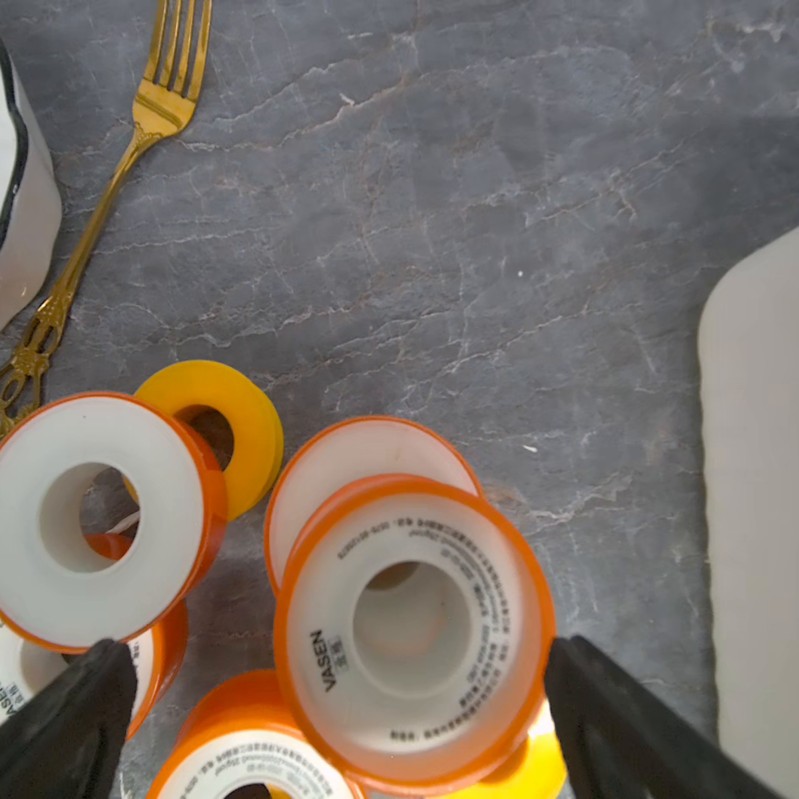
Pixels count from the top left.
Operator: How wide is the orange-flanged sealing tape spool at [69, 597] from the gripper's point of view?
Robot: 71 mm
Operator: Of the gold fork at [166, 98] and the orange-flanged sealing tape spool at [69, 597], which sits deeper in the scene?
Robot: The gold fork
